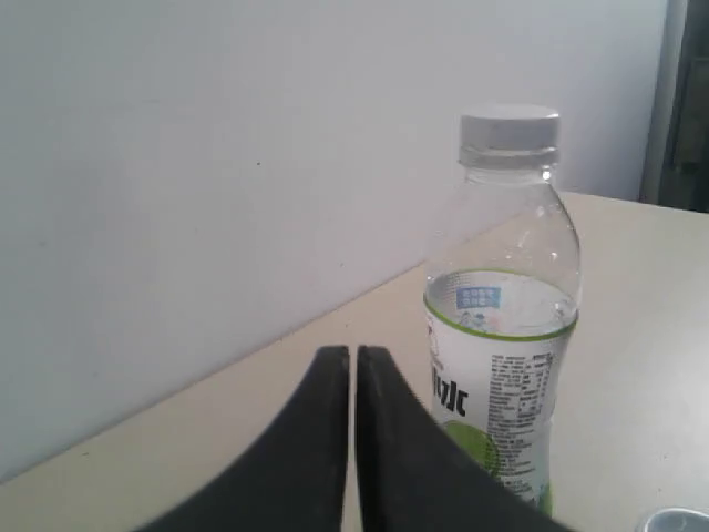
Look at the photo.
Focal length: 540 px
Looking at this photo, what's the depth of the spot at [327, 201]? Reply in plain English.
51.0 centimetres.
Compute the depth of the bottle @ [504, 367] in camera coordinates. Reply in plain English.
The bottle @ [504, 367] sits about 23.7 centimetres away.
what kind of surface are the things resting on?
a plain, pale beige surface
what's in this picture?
a clear plastic bottle with a white cap and label stands on a pale surface near a white wall, with dark gripper fingers in front and part of a round silvery object at the lower right.
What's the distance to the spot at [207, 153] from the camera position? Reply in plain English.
About 40.3 centimetres.
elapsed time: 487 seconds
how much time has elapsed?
487 seconds
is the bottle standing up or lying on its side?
standing up
